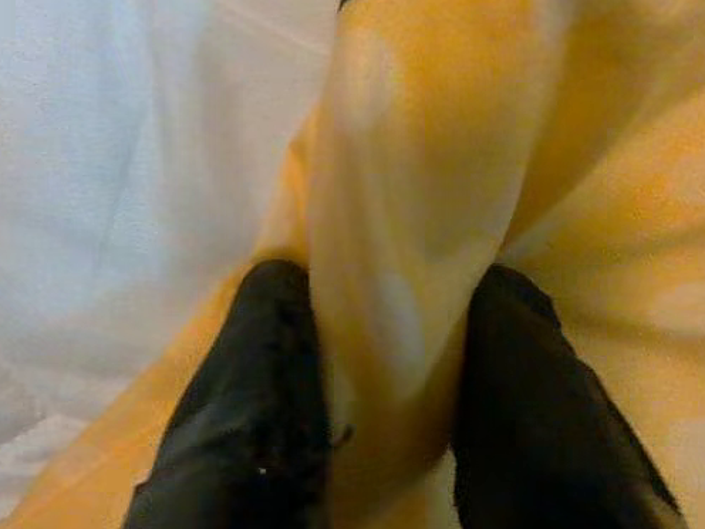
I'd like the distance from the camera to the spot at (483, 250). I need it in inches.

The camera is 2.7 inches from the spot at (483, 250).

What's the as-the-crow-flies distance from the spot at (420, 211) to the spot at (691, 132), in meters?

~0.052 meters

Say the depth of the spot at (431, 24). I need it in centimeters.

It's roughly 6.0 centimeters from the lens.

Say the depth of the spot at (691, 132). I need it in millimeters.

87 millimeters, roughly.

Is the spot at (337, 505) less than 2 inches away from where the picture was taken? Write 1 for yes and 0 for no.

0

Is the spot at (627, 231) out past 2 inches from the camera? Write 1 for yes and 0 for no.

1

